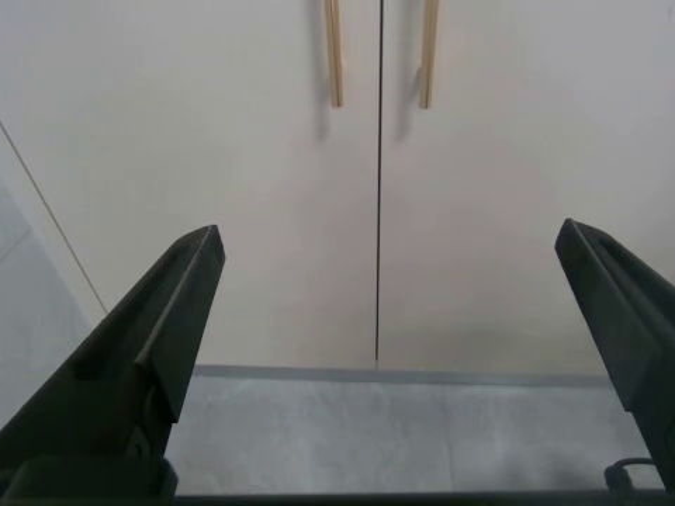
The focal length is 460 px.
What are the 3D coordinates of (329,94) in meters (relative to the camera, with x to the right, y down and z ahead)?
(-0.007, -0.154, 0.449)

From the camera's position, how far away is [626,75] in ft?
1.360

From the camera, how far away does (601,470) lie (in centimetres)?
69.7

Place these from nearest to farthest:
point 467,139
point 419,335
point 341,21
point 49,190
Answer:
point 341,21 → point 467,139 → point 49,190 → point 419,335

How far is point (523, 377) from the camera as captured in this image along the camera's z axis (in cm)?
79.7

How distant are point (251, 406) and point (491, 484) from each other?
421 millimetres

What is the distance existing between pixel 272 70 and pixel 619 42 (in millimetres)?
318

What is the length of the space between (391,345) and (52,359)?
479 mm

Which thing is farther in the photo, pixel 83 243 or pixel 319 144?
pixel 83 243

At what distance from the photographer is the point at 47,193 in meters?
0.556

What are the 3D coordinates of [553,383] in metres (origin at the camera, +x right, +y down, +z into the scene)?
(0.392, 0.236, 0.804)

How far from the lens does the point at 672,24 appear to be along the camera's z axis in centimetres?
38.4

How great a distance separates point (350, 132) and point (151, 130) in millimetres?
211

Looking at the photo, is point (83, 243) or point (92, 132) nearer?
point (92, 132)

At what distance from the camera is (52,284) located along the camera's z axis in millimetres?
637

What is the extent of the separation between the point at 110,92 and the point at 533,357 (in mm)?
668

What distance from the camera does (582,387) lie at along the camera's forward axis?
803 mm

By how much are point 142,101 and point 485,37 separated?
33.9 centimetres

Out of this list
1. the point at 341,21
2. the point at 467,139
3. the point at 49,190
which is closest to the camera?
the point at 341,21

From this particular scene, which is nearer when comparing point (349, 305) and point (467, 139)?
point (467, 139)

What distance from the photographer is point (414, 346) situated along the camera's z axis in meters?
0.700

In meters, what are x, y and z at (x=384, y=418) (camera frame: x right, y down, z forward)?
(0.082, 0.286, 0.783)

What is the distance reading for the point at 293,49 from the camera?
0.425 meters
